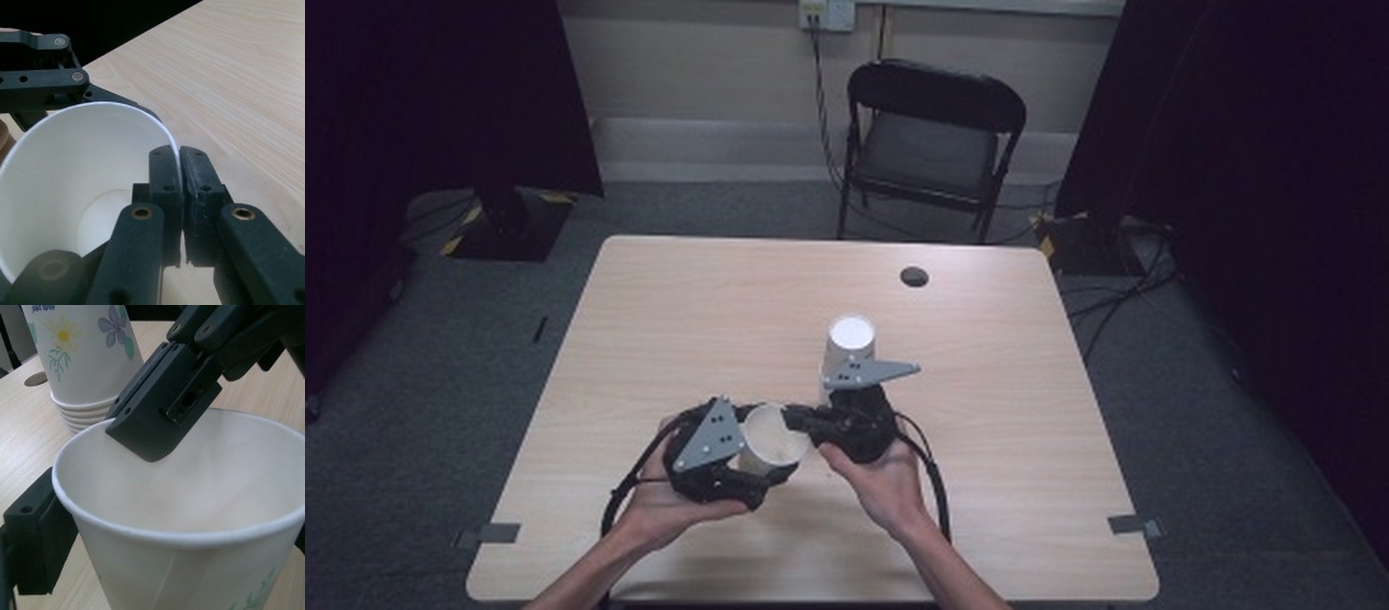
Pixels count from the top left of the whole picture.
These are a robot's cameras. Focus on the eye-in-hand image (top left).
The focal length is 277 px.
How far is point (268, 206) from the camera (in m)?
0.219
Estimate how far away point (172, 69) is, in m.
0.378
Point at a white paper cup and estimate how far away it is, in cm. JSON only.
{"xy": [73, 184], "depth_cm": 13.2}
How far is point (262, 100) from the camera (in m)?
0.299
